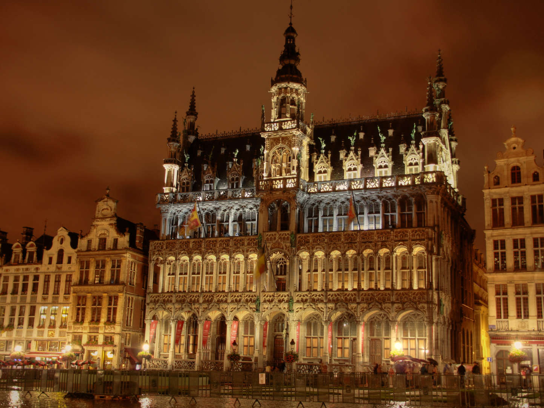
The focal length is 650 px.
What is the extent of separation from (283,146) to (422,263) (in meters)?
16.4

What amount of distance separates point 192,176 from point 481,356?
112ft

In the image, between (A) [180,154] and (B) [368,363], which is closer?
(B) [368,363]

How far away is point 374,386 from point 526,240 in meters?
24.7

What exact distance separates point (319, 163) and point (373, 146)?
5122 mm

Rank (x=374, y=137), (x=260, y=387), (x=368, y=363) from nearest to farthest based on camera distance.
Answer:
(x=260, y=387)
(x=368, y=363)
(x=374, y=137)

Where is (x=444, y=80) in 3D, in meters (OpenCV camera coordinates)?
(16.04, -11.48, 60.65)

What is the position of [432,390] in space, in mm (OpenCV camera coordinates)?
(7398, 8600, 30074)

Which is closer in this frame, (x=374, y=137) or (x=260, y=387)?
(x=260, y=387)

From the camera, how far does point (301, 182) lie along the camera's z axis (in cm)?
5778

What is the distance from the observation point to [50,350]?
2518 inches

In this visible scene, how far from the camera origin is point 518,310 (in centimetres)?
5027

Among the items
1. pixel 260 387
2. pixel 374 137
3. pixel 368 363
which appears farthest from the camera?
pixel 374 137

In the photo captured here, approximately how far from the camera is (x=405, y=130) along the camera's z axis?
5962 cm

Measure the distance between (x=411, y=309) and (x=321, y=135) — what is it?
67.7ft

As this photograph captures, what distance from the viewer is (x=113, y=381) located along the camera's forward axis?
103ft

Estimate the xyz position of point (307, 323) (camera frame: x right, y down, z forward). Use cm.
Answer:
(303, 1012, 5537)

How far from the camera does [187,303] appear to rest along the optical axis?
59.2m

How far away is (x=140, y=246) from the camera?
214 feet

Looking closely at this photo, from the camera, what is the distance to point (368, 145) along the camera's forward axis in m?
60.4

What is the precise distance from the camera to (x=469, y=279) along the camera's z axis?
63926mm

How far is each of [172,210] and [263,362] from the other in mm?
17848

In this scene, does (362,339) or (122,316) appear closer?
(362,339)
